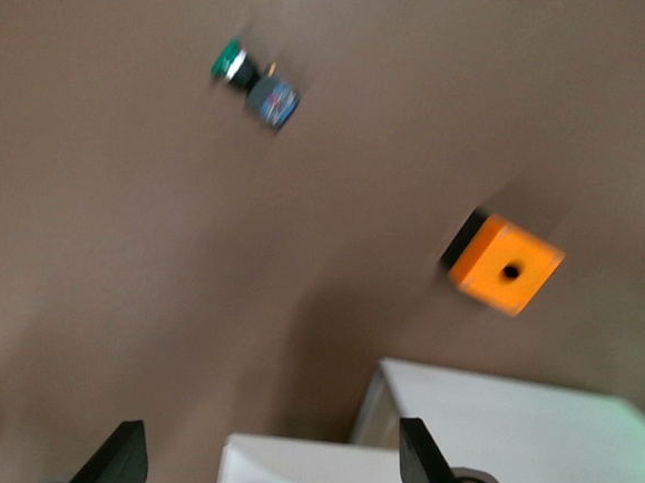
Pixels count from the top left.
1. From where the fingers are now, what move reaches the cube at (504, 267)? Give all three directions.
The move is 22.4 centimeters to the right, 2.8 centimeters up and 28.4 centimeters forward.
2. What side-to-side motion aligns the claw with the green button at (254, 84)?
It's 2.8 centimeters to the left.
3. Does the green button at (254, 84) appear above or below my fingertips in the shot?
The green button at (254, 84) appears above the fingertips in the shot.
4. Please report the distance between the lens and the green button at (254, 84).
Roughly 38.2 centimeters from the viewpoint.
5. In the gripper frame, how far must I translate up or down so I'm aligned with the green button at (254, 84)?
Just 19.8 centimeters up.
